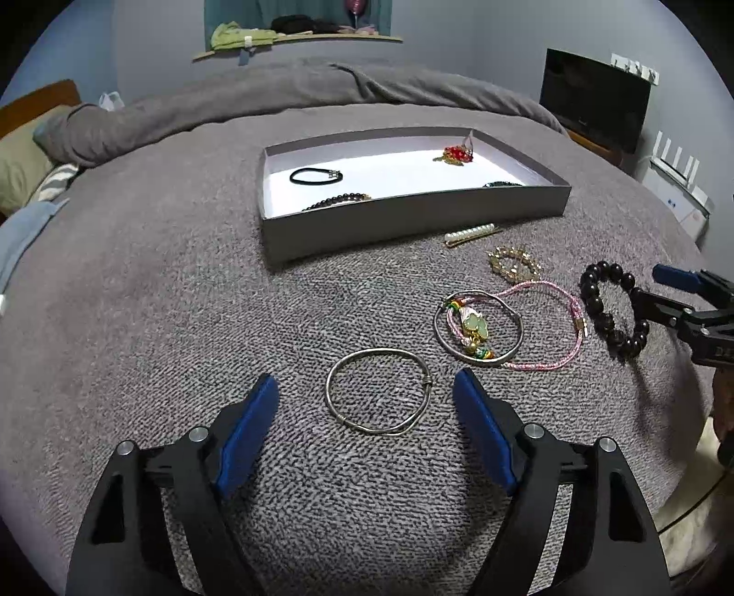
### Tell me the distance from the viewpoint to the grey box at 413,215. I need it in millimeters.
190 mm

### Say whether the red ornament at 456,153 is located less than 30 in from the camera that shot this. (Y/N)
Y

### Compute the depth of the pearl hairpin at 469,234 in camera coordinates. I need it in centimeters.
20.3 cm

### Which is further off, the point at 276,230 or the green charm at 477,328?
The point at 276,230

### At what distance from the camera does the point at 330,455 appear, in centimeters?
9.9 cm

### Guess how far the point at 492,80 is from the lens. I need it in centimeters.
159.2 cm

